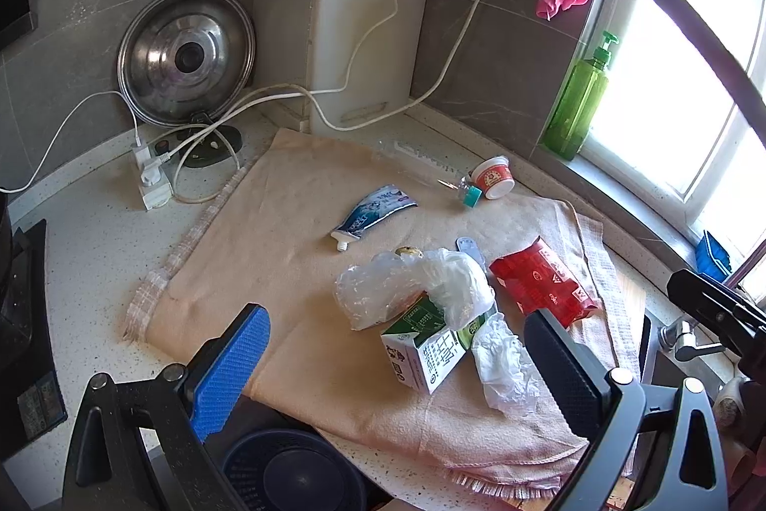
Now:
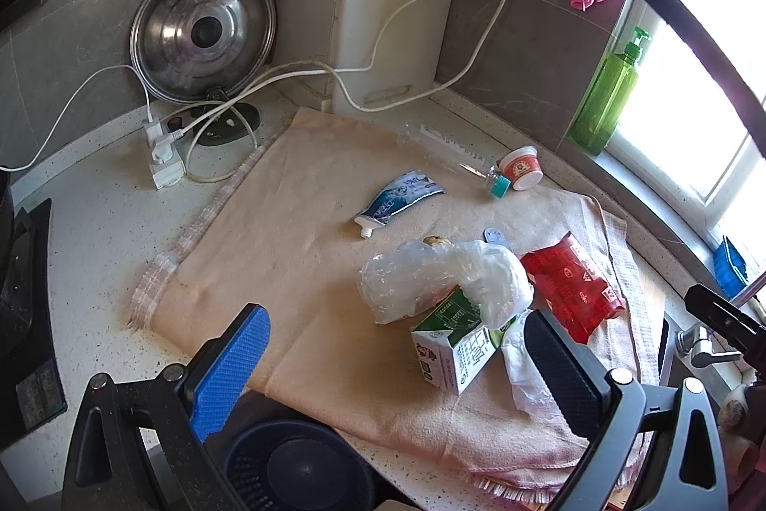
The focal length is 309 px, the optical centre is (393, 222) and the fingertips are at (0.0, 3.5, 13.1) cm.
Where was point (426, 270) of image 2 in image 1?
[395, 279]
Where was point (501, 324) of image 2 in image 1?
[462, 325]
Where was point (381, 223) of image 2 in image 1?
[355, 236]
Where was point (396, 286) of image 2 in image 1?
[369, 295]
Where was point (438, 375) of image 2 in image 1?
[409, 376]
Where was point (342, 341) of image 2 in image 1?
[322, 347]
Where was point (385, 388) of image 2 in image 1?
[362, 390]
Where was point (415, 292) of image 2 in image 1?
[386, 299]
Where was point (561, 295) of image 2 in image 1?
[531, 298]
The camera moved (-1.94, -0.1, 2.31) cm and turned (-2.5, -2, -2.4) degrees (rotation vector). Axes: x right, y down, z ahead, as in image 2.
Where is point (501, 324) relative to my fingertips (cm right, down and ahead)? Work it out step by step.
Same point in image 1: (462, 325)
Lens distortion: too large to triangulate
Estimated depth ~ 21.5 cm
Right of the camera ~ 8.2 cm
Down from the camera ~ 7.8 cm
Offset = (right, down, depth) - fingertips = (8.2, 7.8, 21.5) - (0.0, 3.5, 13.1) = (8.2, 4.3, 8.4) cm
If I closed now, would that point be between the fingertips? no
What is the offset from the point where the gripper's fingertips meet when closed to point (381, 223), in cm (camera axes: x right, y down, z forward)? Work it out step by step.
Same point in image 1: (355, 236)
Lens distortion: small
Without the rotation = (355, 236) rotated by (2.5, 2, 2.4) degrees = (366, 221)
Disparity in x = 366 - 381 = -15 px
Pixels from centre = 366 - 393 = -27 px
Depth = (focal length * move right - pixels from centre * move ahead) / disparity = (309 * (-1.94) - (-27) * 2.31) / (-15) = (-599.46 - (-62.37)) / (-15) = -537.09 / (-15) = 35.8 cm
Right of the camera = (x - centre x) * depth / focal length = (381 - 393) * 35.8 / 309 = -1.4 cm
Down from the camera = (y - centre y) * depth / focal length = (223 - 222) * 35.8 / 309 = 0.1 cm
Offset = (right, down, depth) - fingertips = (-1.4, 0.1, 35.8) - (0.0, 3.5, 13.1) = (-1.4, -3.4, 22.7) cm
If I closed now, would that point be between the fingertips? no
